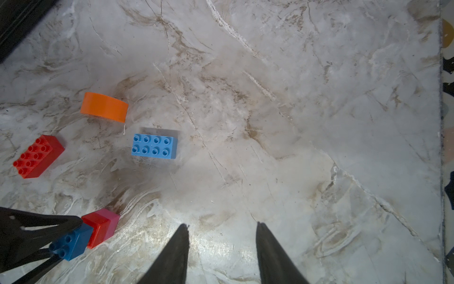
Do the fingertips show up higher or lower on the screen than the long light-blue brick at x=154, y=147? Lower.
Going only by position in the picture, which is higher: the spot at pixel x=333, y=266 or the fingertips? The fingertips.
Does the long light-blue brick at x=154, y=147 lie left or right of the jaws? Left.
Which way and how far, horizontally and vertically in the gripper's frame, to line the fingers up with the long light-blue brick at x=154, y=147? Left by 0.108 m and down by 0.029 m.
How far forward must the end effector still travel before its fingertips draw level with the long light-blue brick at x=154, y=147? Roughly 0.151 m.
